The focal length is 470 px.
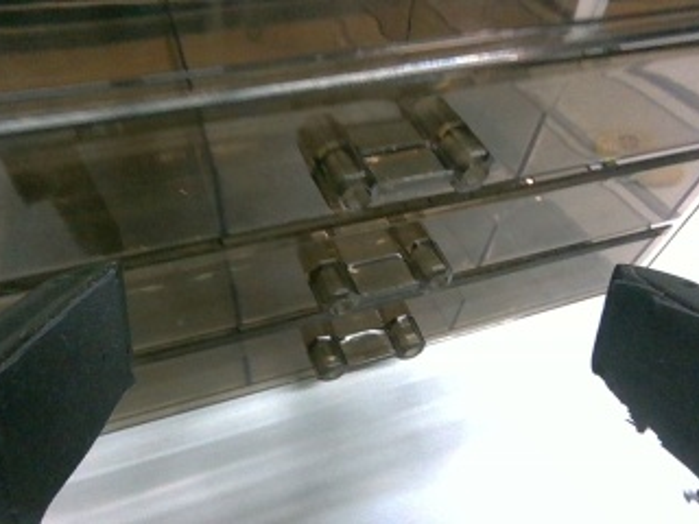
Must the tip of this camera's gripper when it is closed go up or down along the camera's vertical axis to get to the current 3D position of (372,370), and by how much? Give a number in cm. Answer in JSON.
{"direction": "down", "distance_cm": 3.0}

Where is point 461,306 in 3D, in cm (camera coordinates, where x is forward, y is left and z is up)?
(15.7, -3.6, -1.5)

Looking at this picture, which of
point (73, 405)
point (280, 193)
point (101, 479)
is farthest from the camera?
point (101, 479)

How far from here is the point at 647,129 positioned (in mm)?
123

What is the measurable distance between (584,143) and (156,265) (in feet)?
0.343

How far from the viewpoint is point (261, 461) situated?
13.6 cm

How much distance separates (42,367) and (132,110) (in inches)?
1.67

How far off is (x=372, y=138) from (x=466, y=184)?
0.021 meters

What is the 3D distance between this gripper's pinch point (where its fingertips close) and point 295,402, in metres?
0.056

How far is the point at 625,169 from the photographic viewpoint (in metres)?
0.132

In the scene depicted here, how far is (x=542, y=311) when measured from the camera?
0.181 m

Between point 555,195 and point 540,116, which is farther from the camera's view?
point 555,195

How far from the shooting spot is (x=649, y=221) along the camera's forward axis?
0.159 meters

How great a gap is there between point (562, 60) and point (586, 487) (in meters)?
0.118

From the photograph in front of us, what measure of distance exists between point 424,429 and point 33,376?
11.6cm

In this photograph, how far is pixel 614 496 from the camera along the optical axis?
0.141 meters

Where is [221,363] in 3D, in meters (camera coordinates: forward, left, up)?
(0.133, 0.037, -0.029)

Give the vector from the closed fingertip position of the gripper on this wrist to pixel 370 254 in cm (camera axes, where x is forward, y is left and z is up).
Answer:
(0.7, -0.3, 0.8)

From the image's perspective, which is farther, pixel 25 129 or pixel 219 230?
pixel 219 230

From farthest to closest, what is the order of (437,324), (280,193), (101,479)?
(437,324) → (101,479) → (280,193)

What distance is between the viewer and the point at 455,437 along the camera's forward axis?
0.147 m

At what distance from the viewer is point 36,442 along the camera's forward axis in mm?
60

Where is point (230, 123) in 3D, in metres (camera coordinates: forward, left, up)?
(0.083, 0.021, 0.025)

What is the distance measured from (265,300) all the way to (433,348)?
0.072m

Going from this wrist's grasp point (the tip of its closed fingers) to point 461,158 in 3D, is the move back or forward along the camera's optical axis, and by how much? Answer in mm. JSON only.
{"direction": "back", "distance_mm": 19}

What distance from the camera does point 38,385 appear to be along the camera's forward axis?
0.198 feet

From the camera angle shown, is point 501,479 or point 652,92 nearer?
point 652,92
